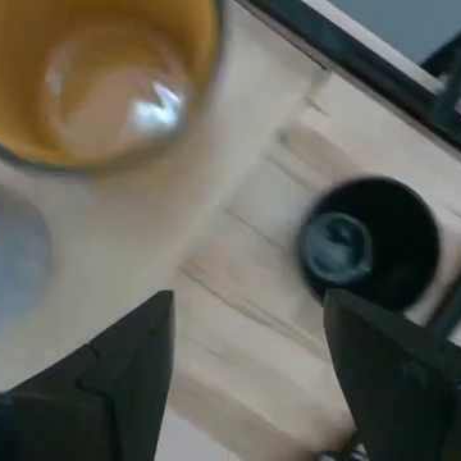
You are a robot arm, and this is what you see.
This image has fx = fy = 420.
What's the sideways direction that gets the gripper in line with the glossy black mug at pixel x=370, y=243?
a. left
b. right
b.
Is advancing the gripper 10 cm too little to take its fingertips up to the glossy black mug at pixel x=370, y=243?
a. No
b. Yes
b.
